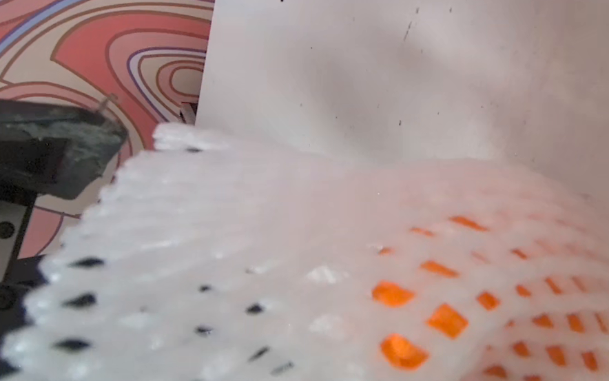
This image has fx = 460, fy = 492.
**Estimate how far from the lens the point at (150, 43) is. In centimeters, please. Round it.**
63 cm.

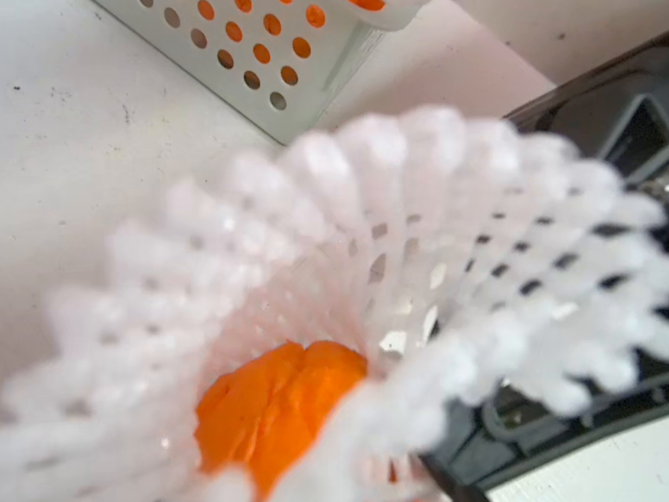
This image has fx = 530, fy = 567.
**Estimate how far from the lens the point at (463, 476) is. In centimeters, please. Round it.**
10 cm.

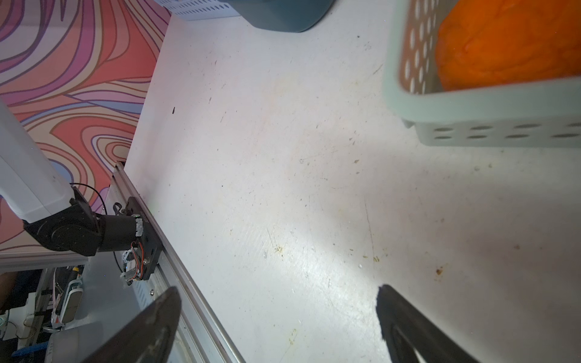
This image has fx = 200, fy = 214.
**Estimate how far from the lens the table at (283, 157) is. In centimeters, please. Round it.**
23 cm.

